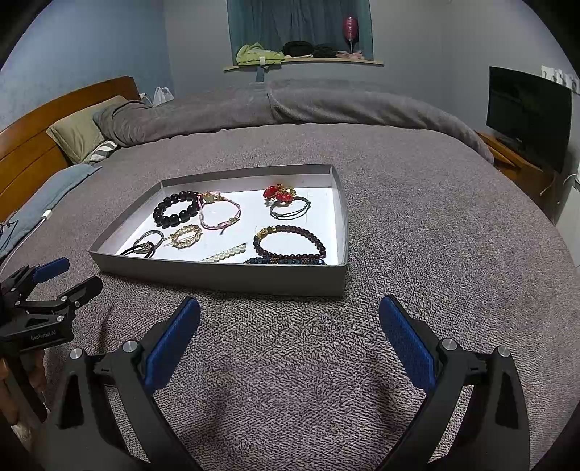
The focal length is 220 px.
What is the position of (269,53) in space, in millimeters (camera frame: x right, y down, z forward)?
(-181, -1861, 1674)

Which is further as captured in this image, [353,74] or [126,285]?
[353,74]

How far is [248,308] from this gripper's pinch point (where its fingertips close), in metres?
0.055

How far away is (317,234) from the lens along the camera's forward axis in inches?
9.13

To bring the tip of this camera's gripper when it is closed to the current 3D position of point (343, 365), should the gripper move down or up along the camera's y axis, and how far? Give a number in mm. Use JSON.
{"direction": "down", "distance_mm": 53}

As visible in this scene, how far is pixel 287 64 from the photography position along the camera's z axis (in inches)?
68.52

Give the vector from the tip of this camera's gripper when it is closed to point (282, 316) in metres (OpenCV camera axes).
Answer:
(-0.005, 0.024, 0.035)

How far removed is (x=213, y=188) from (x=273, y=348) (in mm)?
266

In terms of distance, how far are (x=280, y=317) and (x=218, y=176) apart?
245 millimetres

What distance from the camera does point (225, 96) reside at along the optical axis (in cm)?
96.8

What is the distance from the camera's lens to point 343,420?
107 millimetres

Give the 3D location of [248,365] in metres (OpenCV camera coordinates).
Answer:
(-0.028, 0.093, 0.140)

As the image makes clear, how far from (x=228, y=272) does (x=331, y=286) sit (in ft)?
0.257

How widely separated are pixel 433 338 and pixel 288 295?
0.398 feet

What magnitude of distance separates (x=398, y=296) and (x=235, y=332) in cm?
13.2

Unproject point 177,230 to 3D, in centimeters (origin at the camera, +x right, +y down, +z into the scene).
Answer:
(-14.0, -0.9, 26.1)

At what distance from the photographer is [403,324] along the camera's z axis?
0.083 metres

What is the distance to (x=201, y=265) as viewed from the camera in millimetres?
163

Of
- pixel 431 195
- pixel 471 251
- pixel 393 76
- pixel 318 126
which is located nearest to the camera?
pixel 471 251

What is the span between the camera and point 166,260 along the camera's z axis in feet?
0.547

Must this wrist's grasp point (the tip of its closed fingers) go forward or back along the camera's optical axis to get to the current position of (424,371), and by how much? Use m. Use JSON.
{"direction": "back", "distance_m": 0.071}

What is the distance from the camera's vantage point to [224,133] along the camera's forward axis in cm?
68.9

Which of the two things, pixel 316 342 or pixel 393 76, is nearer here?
pixel 316 342

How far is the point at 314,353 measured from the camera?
0.143m

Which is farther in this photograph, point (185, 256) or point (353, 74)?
point (353, 74)

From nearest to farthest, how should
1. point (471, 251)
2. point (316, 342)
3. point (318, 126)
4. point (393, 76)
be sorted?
1. point (316, 342)
2. point (471, 251)
3. point (318, 126)
4. point (393, 76)

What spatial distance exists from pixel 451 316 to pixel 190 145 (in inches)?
30.08
